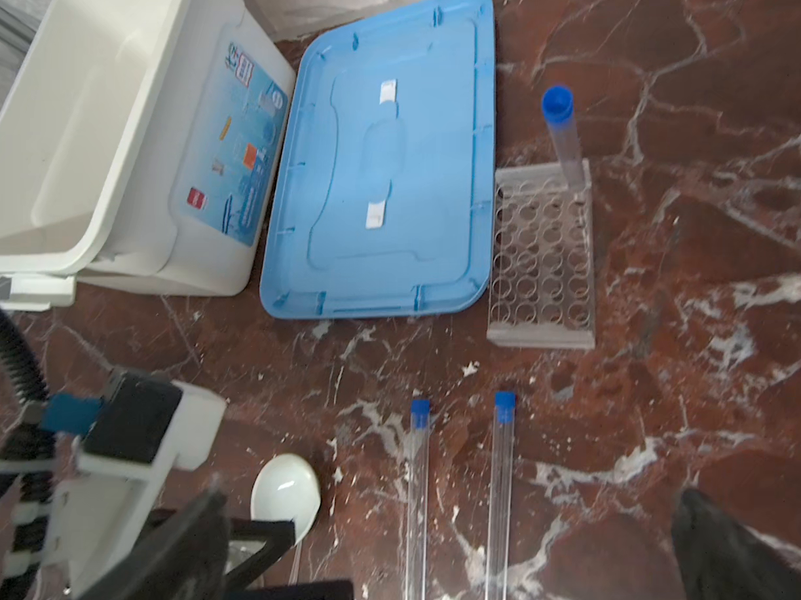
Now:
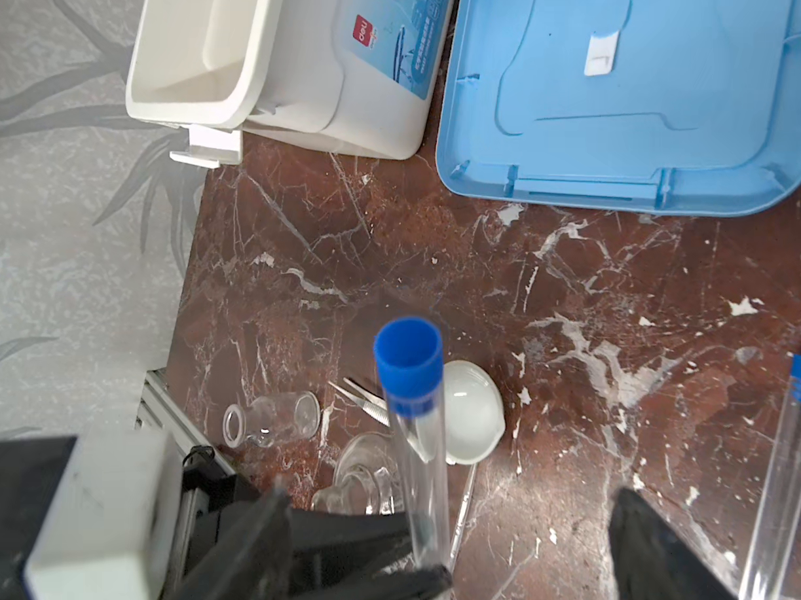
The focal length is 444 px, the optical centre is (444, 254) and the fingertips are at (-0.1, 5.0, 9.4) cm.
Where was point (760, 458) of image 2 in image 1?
[488, 469]
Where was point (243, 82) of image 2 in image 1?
[90, 234]
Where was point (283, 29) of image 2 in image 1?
[128, 193]
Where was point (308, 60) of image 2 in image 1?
[147, 218]
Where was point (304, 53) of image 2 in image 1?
[143, 213]
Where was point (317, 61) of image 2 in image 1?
[154, 219]
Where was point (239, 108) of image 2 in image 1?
[83, 256]
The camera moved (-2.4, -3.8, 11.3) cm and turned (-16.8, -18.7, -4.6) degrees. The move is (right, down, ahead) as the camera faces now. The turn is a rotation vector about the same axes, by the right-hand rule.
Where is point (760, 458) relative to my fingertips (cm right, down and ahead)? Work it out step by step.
Match in image 1: (488, 469)
Lens distortion: small
With the camera's turn undone = (488, 469) rotated by (16.8, 18.7, 4.6) degrees = (621, 343)
Parallax in x = 621 - 760 = -139 px
Pixels from centre = 621 - 444 = 177 px
Depth = (focal length * move right - pixels from centre * move ahead) / parallax = (444 * (-2.4) - 177 * 11.3) / (-139) = (-1065.6 - 2000.1) / (-139) = -3065.7 / (-139) = 22.1 cm
Right of the camera: about 15.8 cm
Down from the camera: about 9.5 cm
From the fingertips = (right, down, depth) - fingertips = (15.8, 9.5, 22.1) - (-0.1, 5.0, 9.4) = (15.9, 4.5, 12.7) cm
Is that point where the fingertips would close? no
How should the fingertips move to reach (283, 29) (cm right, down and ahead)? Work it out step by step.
Match in image 1: (128, 193)
Lens distortion: small, but non-square pixels can throw off triangulation
Depth: about 26.5 cm
Right of the camera: about -9.6 cm
Down from the camera: about -12.7 cm
From the fingertips = (right, down, depth) - fingertips = (-9.6, -12.7, 26.5) - (-0.1, 5.0, 9.4) = (-9.5, -17.7, 17.1) cm
Is that point where the fingertips would close? no
